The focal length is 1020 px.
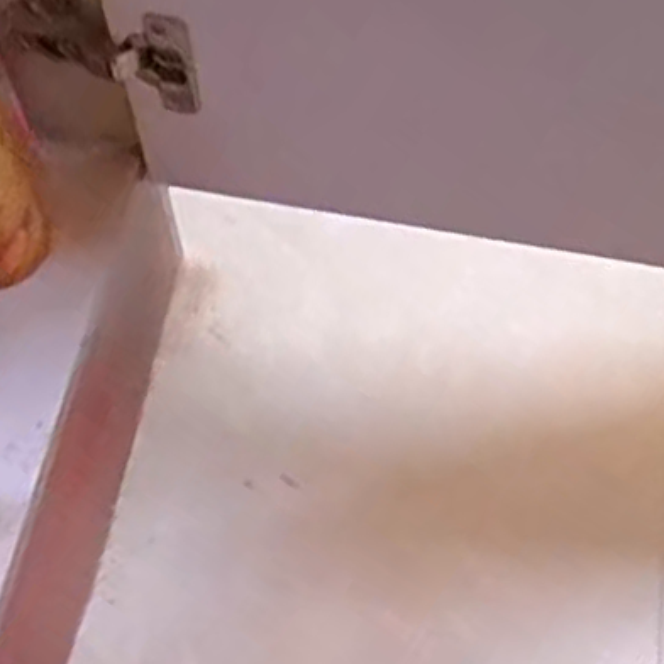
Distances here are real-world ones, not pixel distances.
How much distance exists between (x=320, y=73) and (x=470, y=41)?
75 millimetres

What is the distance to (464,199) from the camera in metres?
0.57

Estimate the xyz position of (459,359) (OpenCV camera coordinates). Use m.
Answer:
(0.086, 0.020, 0.690)

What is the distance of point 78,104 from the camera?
592mm

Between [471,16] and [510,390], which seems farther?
[510,390]

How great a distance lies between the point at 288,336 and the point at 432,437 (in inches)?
4.73

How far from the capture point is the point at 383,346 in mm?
693

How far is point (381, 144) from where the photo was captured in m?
0.56

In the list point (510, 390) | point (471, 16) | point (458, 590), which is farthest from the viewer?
point (510, 390)

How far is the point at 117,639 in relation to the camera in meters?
0.59

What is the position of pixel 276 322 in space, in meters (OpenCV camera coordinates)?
(-0.038, -0.005, 0.700)

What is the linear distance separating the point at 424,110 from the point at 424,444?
22.3 centimetres

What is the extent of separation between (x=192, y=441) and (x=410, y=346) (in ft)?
0.53

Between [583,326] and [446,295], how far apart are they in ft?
0.31

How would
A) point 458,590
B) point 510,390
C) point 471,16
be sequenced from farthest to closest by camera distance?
1. point 510,390
2. point 458,590
3. point 471,16

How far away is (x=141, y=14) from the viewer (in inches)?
19.91

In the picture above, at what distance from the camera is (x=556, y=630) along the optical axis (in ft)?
1.97

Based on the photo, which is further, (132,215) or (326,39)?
(132,215)

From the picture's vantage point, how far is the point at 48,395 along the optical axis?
52.5 centimetres

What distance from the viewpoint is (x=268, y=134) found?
55.9 centimetres

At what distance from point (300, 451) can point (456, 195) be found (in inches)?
7.67

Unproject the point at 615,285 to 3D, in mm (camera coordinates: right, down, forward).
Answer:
(195, -31, 710)

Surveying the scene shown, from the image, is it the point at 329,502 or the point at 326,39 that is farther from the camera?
the point at 329,502
